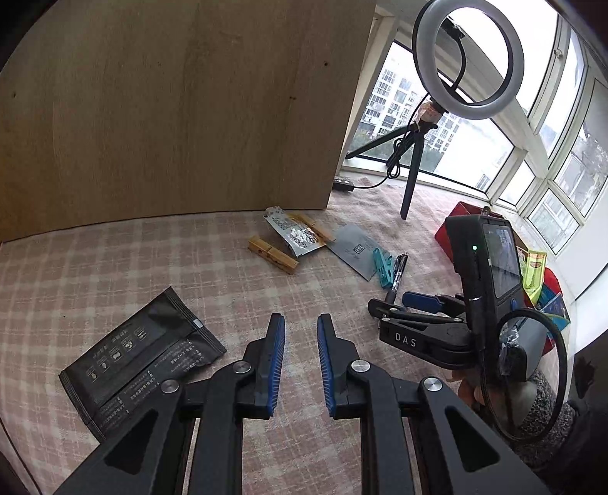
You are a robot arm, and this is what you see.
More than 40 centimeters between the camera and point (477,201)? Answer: Yes
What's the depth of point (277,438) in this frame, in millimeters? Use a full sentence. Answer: Point (277,438) sits 135 millimeters from the camera.
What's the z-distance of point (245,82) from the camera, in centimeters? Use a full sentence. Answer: Point (245,82) has a depth from the camera of 20.5 centimeters.
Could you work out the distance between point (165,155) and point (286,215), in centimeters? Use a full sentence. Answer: The distance separating point (165,155) and point (286,215) is roughly 16.8 centimeters.
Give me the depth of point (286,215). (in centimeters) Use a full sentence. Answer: Looking through the camera, point (286,215) is about 30.1 centimeters away.
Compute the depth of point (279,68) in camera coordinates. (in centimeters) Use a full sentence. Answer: Point (279,68) is at a depth of 20.8 centimeters.
